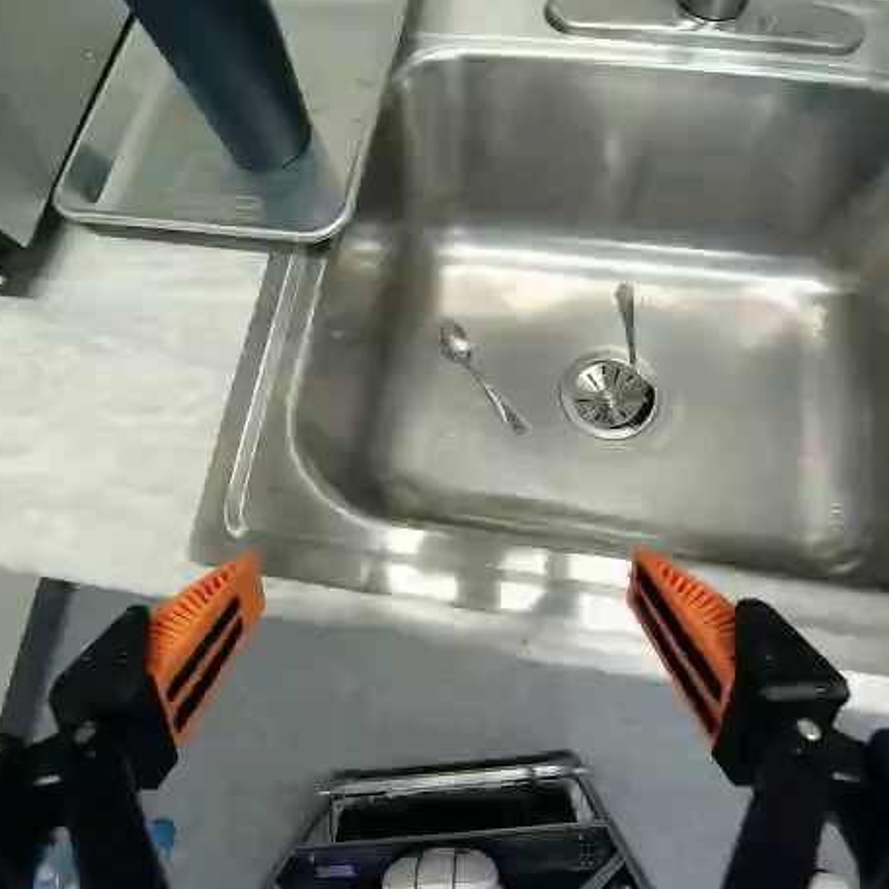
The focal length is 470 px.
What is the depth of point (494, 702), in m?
1.053
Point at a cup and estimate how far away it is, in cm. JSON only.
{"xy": [234, 77], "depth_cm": 28.8}
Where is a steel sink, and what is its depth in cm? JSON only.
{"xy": [500, 464], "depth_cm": 39.1}
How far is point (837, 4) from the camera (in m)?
0.377
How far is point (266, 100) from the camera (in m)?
0.311
